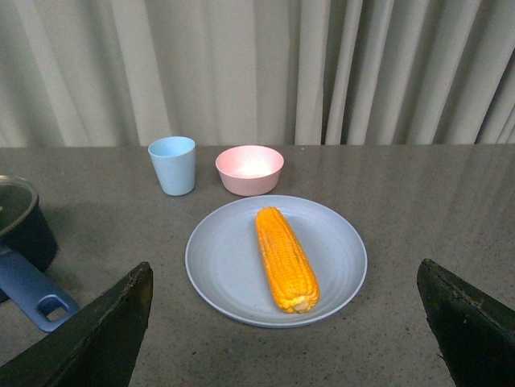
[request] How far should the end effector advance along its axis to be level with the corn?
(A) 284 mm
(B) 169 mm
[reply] B
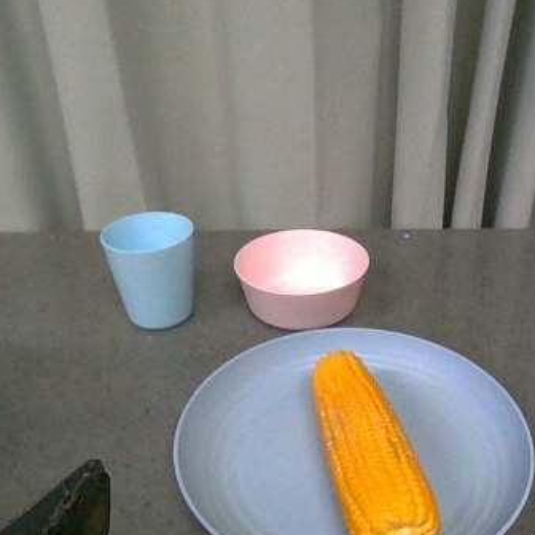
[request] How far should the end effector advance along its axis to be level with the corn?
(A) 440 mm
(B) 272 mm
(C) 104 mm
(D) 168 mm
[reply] D
